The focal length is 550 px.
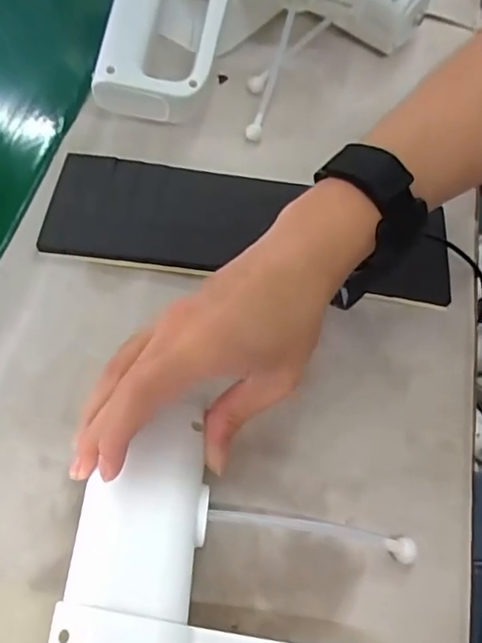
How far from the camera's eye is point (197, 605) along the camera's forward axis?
11.63 inches

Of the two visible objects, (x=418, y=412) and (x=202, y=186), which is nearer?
(x=418, y=412)

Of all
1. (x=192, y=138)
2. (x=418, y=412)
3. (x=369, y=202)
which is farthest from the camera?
(x=192, y=138)

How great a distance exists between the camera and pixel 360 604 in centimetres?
30.2

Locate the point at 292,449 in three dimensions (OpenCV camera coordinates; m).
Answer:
(0.032, 0.080, 0.342)

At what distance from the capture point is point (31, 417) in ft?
1.109

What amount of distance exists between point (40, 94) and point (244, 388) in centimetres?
155.6

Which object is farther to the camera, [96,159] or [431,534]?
[96,159]

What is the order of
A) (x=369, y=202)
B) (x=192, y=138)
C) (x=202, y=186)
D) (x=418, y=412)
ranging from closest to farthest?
(x=369, y=202) < (x=418, y=412) < (x=202, y=186) < (x=192, y=138)

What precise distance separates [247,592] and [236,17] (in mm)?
471

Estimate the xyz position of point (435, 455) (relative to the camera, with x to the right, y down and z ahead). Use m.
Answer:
(0.123, 0.085, 0.350)

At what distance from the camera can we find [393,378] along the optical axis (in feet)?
1.239

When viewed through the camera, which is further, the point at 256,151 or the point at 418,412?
the point at 256,151

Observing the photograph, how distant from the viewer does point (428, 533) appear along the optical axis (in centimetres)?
32.1

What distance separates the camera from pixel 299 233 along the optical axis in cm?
30.6

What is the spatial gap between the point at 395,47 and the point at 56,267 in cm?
38.4

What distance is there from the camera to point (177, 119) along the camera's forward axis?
47.6 centimetres

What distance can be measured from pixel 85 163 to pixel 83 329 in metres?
0.145

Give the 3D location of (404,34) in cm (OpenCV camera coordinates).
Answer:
(15.3, -26.9, 53.6)

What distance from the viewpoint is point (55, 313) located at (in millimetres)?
376

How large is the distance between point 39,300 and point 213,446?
0.174 meters

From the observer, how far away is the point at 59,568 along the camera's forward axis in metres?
0.297
